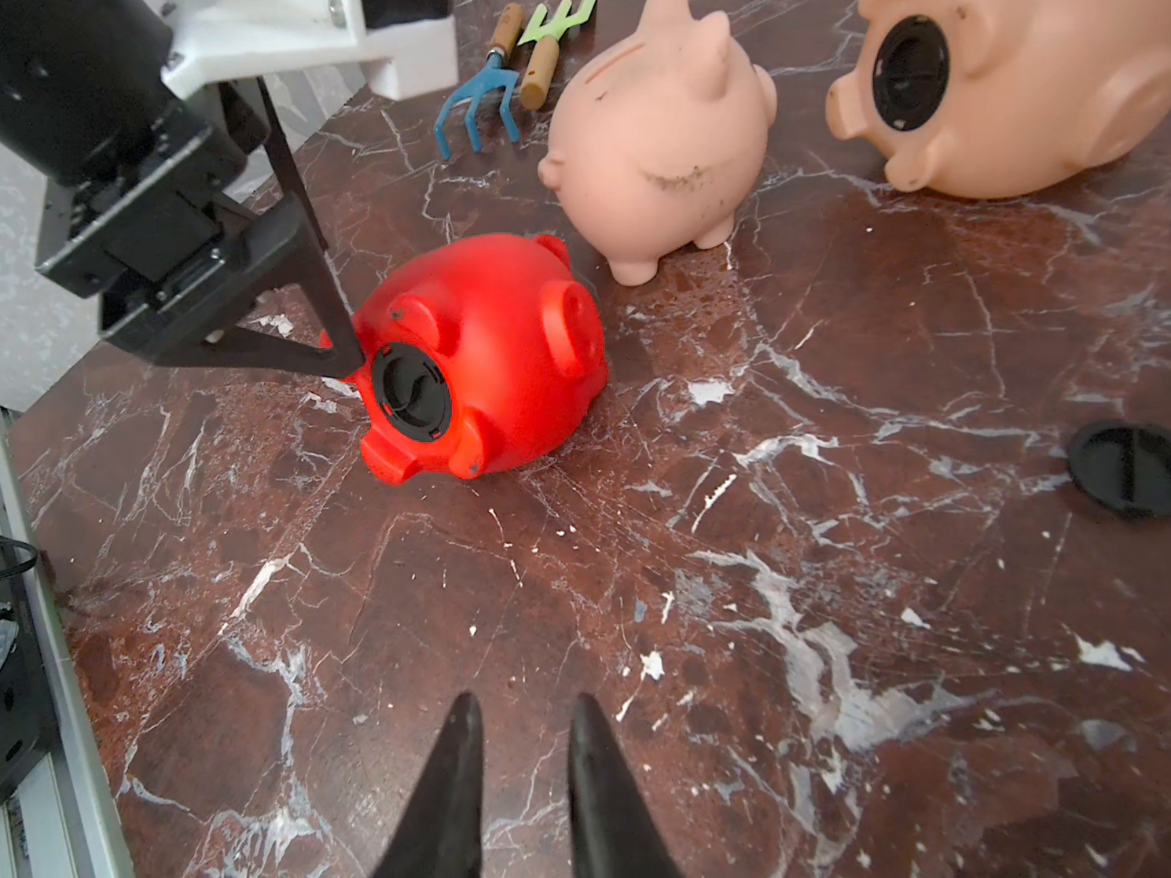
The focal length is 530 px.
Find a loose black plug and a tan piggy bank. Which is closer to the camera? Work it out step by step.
Loose black plug: at (1138, 469), depth: about 18.9 cm
Tan piggy bank: at (662, 158), depth: about 25.3 cm
Compare the depths: 18.9 < 25.3
Closer: loose black plug
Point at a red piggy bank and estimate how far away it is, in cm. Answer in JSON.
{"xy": [502, 377], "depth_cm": 21.1}
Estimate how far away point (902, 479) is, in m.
0.216
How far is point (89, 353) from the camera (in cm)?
52.9
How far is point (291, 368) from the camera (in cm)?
20.9
